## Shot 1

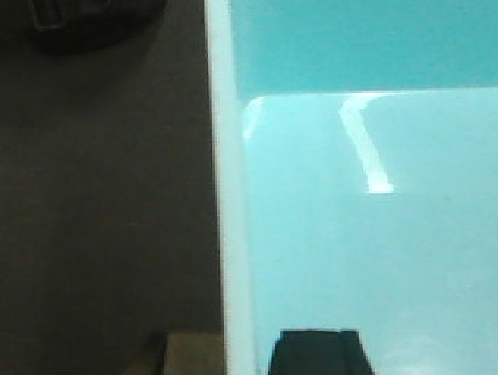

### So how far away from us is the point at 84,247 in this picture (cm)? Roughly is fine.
51

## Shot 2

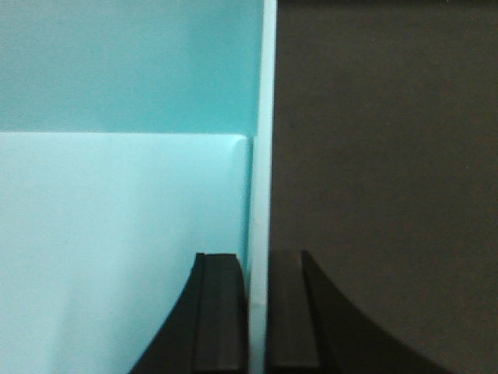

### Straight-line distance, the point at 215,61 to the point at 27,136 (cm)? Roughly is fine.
13

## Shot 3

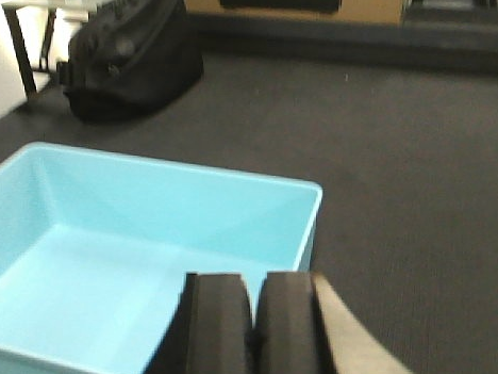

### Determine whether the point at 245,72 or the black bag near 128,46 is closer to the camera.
black bag near 128,46

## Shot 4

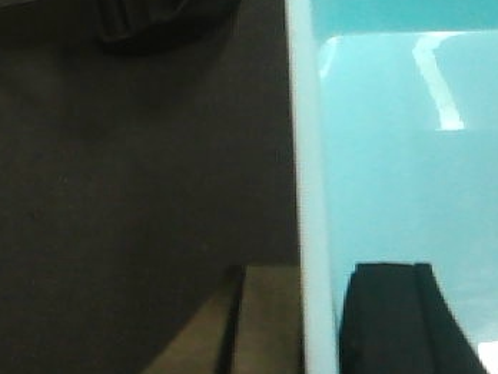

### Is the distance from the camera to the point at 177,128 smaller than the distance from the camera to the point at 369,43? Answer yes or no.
No.

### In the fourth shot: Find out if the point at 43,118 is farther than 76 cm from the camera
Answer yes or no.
No.

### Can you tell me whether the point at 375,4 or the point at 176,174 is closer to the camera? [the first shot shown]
point at 375,4

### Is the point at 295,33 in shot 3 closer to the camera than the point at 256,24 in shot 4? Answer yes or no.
No.

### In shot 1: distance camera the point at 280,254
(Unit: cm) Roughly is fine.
21

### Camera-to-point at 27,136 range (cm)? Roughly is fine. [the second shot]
24

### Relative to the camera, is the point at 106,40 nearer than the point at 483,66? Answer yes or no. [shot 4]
No.

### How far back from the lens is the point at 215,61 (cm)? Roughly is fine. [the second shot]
21

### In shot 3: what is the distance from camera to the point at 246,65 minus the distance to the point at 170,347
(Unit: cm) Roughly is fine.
97

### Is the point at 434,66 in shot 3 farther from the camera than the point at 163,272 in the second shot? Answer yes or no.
Yes.

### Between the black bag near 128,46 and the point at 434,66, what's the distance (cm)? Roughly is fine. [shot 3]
56

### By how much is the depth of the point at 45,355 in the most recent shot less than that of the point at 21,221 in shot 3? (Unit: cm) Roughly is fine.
10

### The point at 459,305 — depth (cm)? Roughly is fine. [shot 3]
49

